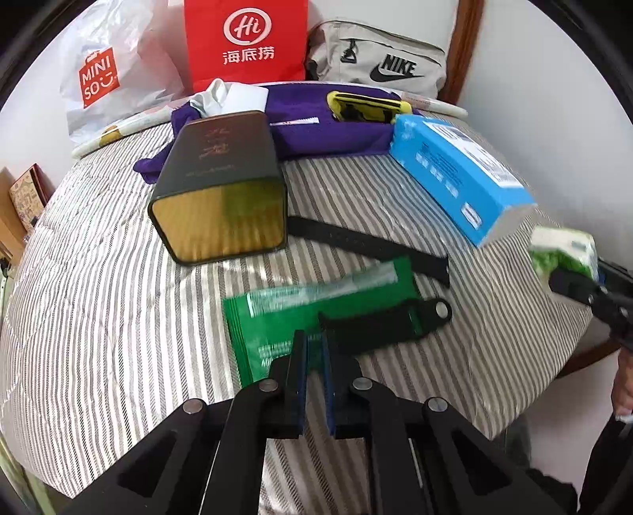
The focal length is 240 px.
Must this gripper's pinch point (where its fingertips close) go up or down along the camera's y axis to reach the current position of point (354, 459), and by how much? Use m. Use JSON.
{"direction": "down", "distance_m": 0.062}

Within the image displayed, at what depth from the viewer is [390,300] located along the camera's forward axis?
147 millimetres

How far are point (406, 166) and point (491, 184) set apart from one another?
0.108 metres

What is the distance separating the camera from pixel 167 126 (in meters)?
0.298

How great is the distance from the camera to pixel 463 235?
0.194 meters

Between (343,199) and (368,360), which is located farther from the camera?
(343,199)

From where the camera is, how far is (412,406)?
0.067 metres

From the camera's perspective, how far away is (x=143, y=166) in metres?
0.185

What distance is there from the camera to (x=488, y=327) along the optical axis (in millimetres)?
147

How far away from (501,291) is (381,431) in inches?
7.35

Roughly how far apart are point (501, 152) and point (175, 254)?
2.530ft

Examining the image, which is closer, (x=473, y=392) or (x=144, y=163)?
(x=473, y=392)

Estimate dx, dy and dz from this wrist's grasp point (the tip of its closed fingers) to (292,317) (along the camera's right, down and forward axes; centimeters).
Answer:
(-1.1, -1.1, 0.3)

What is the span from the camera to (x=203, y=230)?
13.3 centimetres

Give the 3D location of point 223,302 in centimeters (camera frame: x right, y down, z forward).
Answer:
(-5.5, 1.7, 14.3)

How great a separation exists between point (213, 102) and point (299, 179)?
159mm

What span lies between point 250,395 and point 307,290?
8.2 centimetres

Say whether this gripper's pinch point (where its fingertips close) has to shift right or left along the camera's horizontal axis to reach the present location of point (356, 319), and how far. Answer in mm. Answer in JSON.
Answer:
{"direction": "right", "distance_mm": 26}

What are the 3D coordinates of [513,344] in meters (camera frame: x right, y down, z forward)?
(0.161, 0.056, 0.140)

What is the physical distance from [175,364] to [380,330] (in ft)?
0.405

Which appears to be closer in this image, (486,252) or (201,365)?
(201,365)

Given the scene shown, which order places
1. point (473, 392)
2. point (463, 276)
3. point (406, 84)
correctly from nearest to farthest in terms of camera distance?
point (473, 392)
point (463, 276)
point (406, 84)

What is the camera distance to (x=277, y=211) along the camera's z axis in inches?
5.38

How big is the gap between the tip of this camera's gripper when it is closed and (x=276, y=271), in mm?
52

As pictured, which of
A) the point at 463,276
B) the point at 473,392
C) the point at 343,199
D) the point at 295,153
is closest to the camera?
the point at 473,392

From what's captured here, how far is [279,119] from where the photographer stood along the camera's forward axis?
11.25 inches

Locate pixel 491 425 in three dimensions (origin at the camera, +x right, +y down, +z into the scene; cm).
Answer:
(12.1, 10.2, 10.7)
